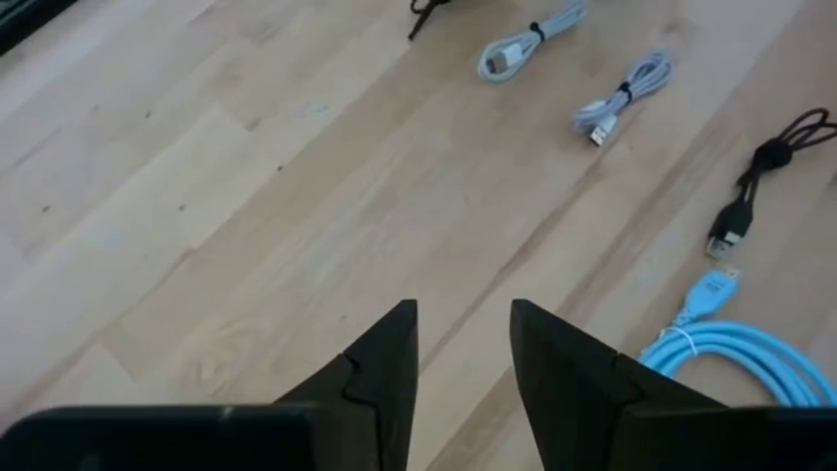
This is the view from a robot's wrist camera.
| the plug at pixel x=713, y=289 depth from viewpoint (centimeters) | 28 |
